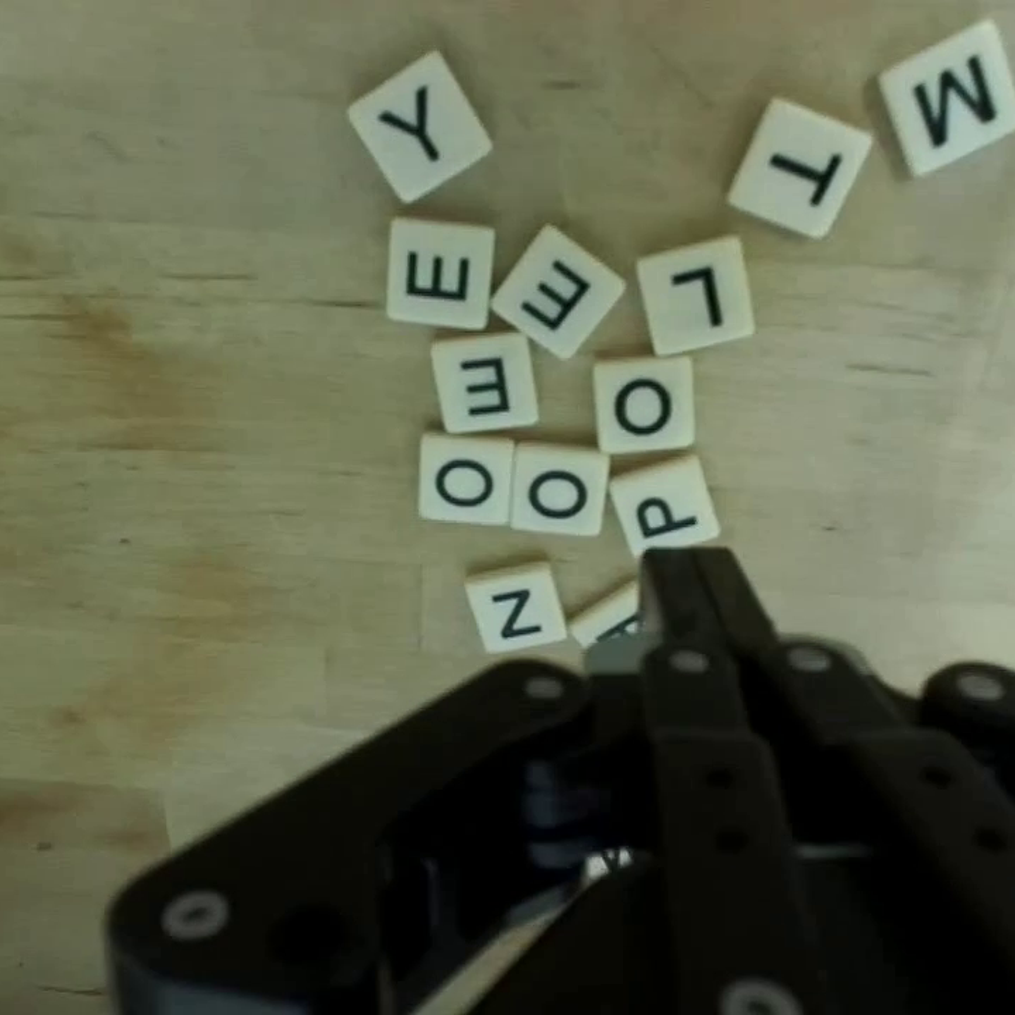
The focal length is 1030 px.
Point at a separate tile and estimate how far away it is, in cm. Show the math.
Position in the image: (560, 291)
Edge pixels: (527, 335), (589, 252)
Size in the image = √((589 − 527)² + (335 − 252)²) = 104 px
Real size ≈ 1.9 cm
Depth = focal length × real size ÷ size in the image = 1030 × 1.9 ÷ 104 = 18.8 cm
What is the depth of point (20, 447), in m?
0.215
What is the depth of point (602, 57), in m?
0.175
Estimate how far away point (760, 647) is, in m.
0.132
